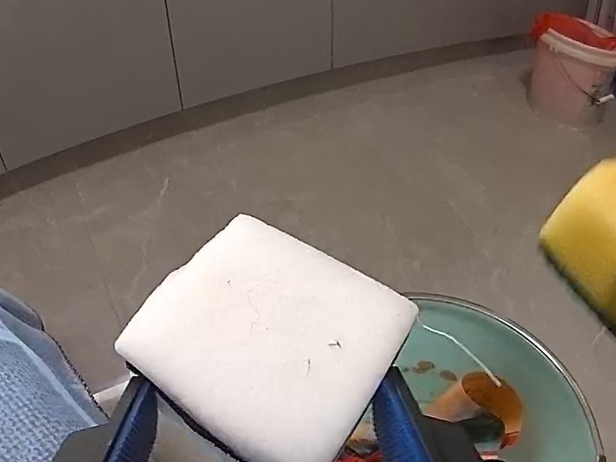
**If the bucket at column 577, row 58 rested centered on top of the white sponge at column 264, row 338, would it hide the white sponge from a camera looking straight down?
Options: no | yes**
yes

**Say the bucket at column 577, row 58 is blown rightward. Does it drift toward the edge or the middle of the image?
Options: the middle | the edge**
the edge

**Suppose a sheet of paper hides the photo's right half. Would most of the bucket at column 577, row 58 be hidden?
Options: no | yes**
yes

